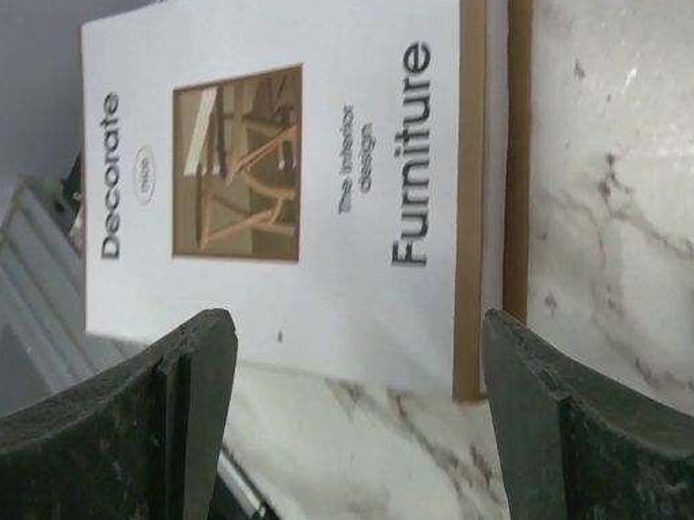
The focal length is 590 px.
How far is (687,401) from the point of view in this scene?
18.3 cm

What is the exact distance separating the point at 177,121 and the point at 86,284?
100 mm

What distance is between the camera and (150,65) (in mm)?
271

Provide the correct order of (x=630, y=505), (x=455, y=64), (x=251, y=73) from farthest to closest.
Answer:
(x=251, y=73) > (x=455, y=64) > (x=630, y=505)

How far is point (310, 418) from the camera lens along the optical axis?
10.79 inches

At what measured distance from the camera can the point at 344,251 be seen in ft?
0.690

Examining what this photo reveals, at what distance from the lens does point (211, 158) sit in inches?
9.90

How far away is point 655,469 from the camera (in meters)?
0.054

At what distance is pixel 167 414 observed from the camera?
0.342 feet

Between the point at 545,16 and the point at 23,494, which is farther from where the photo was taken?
the point at 545,16

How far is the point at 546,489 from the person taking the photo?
0.091 m

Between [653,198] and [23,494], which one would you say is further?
[653,198]

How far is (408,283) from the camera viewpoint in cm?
19.5

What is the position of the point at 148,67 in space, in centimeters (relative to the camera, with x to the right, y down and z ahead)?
(-9.0, -8.8, 27.2)

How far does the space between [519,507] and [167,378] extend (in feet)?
0.225

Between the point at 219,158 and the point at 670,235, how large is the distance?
6.84 inches

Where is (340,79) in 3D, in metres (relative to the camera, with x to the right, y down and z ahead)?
(-0.002, -0.065, 0.210)

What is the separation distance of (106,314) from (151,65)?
121 millimetres

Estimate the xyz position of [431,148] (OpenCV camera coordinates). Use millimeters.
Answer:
(27, -36, 189)

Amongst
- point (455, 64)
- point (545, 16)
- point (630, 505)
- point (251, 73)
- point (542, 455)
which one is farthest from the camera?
point (251, 73)

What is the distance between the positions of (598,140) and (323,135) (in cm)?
9.6

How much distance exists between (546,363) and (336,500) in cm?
19.2

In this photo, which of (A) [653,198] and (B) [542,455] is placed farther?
(A) [653,198]
